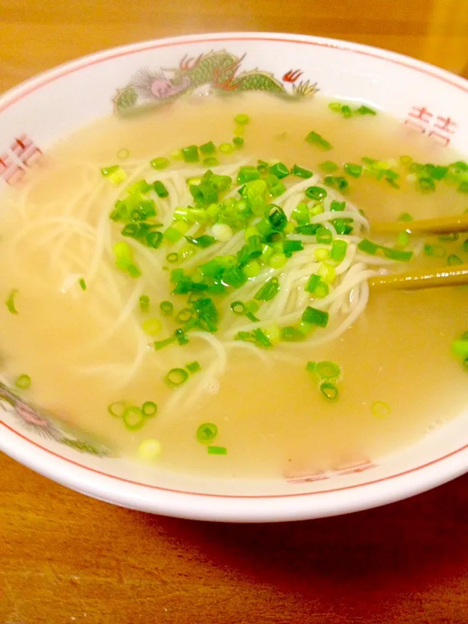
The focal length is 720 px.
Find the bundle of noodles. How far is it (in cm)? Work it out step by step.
Pixel: (206, 259)
Edge pixels: (11, 246), (407, 259)
Size in the image = sqrt((407 - 11)**2 + (259 - 246)**2) = 396 px
Physical size ~ 14.0 cm
Distance from the camera = focal length * physical size / size in the image = 720 * 14.0 / 396 = 25.5 cm
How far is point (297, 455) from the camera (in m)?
0.210
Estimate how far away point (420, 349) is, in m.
0.237
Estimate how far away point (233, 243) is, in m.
0.254
